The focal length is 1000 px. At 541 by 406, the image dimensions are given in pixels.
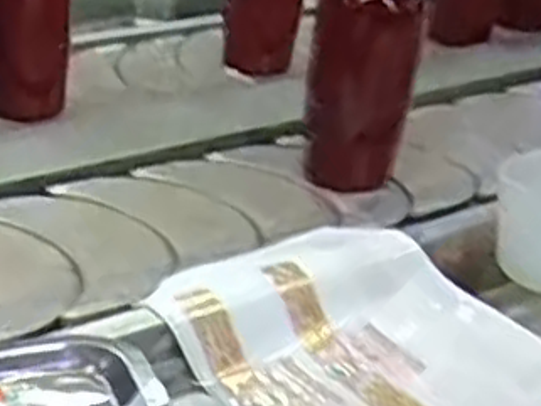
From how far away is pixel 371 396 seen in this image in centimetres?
62.0

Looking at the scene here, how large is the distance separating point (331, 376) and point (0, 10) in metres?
0.482

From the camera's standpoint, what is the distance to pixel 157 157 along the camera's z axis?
88.6cm

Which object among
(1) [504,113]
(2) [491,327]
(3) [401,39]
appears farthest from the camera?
(1) [504,113]

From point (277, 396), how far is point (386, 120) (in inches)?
12.92

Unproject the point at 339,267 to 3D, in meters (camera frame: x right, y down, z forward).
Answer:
(0.048, 0.045, 0.711)

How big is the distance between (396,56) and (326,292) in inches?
9.32

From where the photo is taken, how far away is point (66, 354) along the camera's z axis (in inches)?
20.88

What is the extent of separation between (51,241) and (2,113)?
262 mm

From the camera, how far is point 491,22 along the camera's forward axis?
1.422m

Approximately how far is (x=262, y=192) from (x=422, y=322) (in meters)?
0.216

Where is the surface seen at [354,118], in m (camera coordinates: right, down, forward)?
(0.070, -0.070, 0.873)

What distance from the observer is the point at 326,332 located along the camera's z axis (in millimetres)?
674

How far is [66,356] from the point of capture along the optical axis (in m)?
0.529

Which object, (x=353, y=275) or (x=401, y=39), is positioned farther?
(x=401, y=39)

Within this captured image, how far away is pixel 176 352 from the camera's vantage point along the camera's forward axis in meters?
0.618

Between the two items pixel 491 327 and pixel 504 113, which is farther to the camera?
pixel 504 113

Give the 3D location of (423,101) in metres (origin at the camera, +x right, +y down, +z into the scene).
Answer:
(0.164, -0.108, 1.128)

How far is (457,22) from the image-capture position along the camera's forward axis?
55.89 inches

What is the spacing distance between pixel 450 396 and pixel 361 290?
0.342 ft

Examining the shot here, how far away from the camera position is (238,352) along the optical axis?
2.078 feet

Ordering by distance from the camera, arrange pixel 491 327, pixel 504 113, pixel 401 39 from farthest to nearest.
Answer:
pixel 504 113 > pixel 401 39 > pixel 491 327
